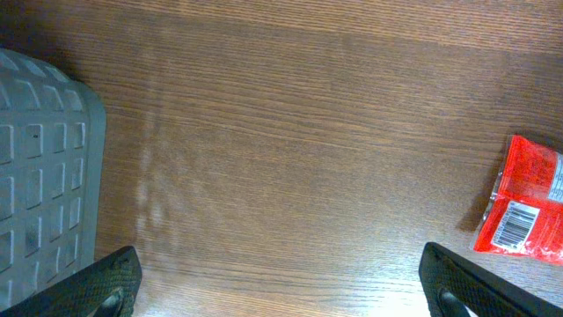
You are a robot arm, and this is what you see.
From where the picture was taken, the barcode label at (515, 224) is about 25.6 centimeters away.
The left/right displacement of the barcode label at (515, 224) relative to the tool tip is 21.2 centimeters right.
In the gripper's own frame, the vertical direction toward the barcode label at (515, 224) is down.
